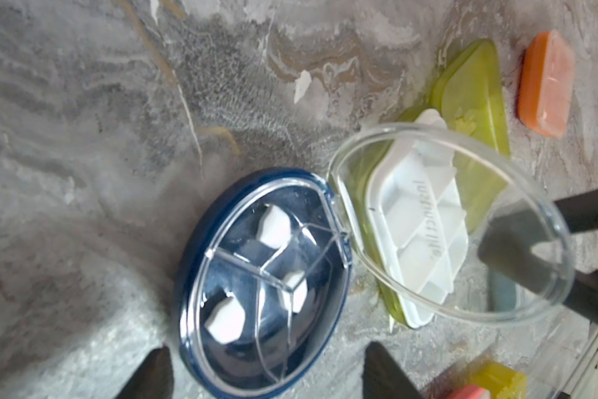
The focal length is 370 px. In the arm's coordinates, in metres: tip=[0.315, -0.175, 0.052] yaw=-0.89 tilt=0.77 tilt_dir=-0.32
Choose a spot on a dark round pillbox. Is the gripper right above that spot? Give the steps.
Dark round pillbox: at (257, 286)
Going straight down, the gripper lands at: (209, 314)
Offset right in the image: about 0.019 m
Offset up in the image: about 0.004 m
Image right, in the arm's axes = (cos(yaw), sin(yaw)) = (cos(-0.89), sin(-0.89)) = (0.629, -0.777)
Image up, in the arm's axes = (-sin(yaw), cos(yaw)) = (0.777, 0.629)
Move = offset right * image right + offset up * image up = 0.019 * (0.629, -0.777) + 0.004 * (0.777, 0.629) = (0.015, -0.012) m
Goal = tip + move = (0.315, -0.175) + (0.015, -0.012) = (0.330, -0.187) m
Length of the move = sqrt(0.015^2 + (-0.012)^2) = 0.019 m
Lined up (within 0.02 m)? 0.019 < 0.02, so yes
